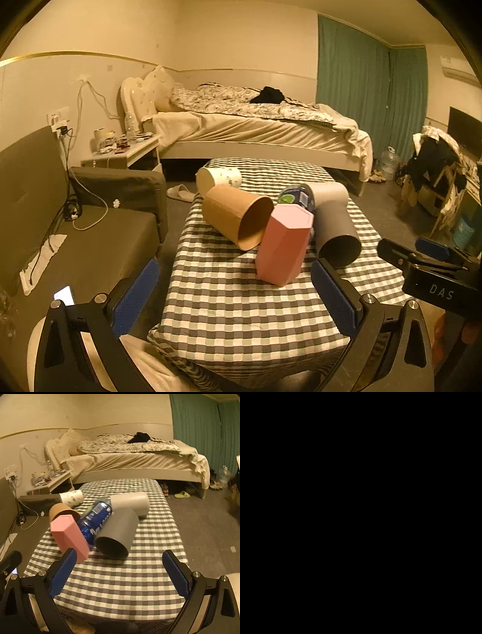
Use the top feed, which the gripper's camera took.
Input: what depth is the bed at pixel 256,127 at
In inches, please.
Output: 49.3 in
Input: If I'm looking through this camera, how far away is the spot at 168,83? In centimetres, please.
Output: 172.7 cm
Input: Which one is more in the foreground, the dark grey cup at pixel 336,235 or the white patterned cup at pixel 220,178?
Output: the dark grey cup
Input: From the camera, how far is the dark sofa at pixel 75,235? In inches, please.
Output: 20.8 in
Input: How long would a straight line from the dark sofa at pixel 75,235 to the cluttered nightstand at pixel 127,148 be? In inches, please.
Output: 22.8 in
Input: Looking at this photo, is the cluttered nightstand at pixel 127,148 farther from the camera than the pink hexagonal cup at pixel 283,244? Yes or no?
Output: yes
